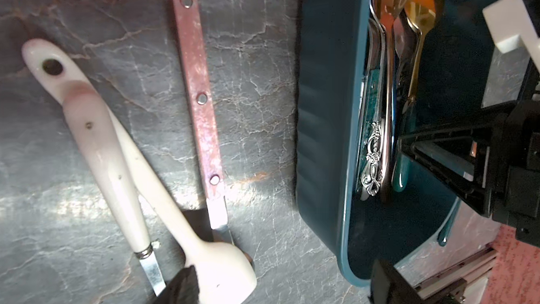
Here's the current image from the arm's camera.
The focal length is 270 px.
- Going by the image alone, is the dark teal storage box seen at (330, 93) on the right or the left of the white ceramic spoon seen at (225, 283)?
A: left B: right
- B
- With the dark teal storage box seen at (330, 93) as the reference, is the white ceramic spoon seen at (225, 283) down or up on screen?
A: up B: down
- B
